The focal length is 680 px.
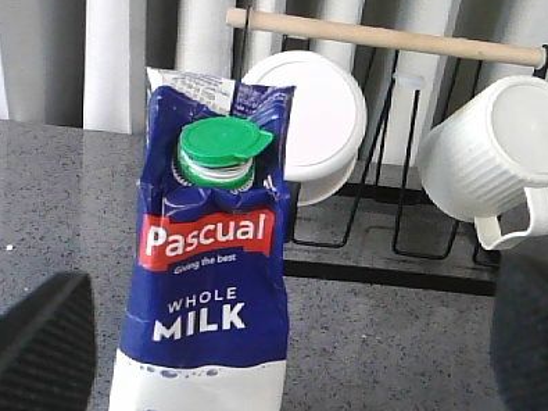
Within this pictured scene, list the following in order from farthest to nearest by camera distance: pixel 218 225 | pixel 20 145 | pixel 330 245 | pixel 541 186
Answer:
pixel 20 145 > pixel 330 245 > pixel 541 186 > pixel 218 225

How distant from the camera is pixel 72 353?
4.01 inches

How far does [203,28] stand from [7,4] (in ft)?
0.556

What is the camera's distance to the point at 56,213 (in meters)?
0.542

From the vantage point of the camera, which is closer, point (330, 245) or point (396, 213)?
point (330, 245)

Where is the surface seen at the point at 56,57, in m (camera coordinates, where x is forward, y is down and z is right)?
(0.652, -0.141, -0.207)

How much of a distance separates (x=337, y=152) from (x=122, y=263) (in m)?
0.184

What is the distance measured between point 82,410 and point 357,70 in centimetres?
56.1

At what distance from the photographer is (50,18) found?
627 mm

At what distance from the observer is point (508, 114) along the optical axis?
427mm

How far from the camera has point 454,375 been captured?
44.1 centimetres

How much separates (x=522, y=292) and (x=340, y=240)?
1.486ft

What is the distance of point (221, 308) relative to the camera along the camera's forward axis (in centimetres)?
25.9

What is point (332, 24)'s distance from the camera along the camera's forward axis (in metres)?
0.472

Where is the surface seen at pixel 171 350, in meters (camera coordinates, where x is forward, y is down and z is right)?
(0.257, 0.052, -0.037)

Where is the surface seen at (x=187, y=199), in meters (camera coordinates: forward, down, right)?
(0.243, -0.002, -0.030)

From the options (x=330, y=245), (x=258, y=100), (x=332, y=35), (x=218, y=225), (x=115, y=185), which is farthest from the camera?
(x=115, y=185)

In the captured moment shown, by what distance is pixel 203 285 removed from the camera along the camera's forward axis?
0.838 feet

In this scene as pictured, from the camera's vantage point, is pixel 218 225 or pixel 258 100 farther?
pixel 258 100

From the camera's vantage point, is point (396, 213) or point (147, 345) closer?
point (147, 345)

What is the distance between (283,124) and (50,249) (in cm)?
29.5

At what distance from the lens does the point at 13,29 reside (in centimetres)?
61.1
